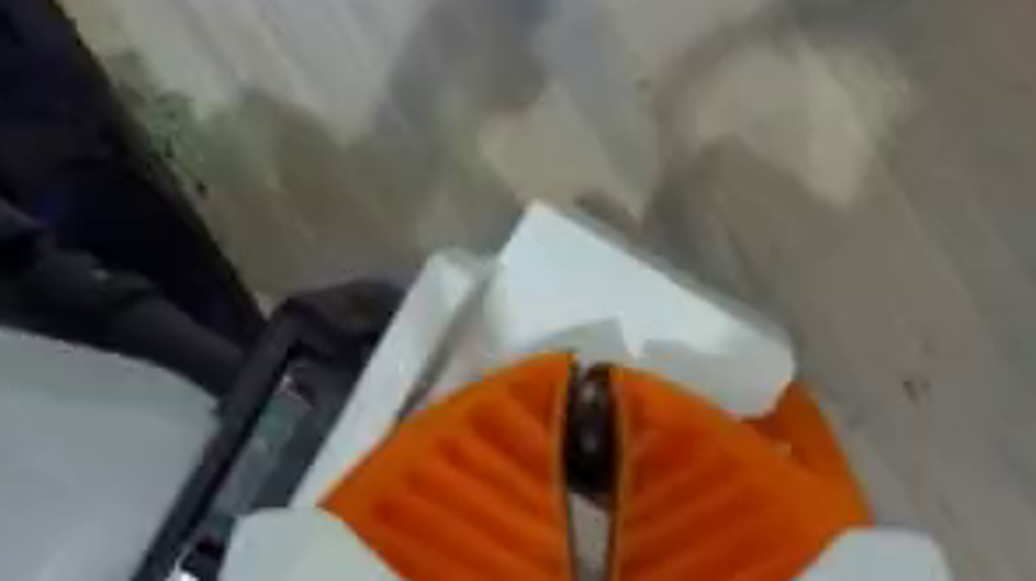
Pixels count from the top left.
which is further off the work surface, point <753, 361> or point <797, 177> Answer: point <753, 361>
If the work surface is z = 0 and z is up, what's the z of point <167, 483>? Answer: 18.6 cm
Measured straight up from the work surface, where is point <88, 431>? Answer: 19.7 cm
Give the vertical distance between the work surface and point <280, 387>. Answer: 18.0 cm
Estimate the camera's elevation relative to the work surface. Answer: 37.1 cm
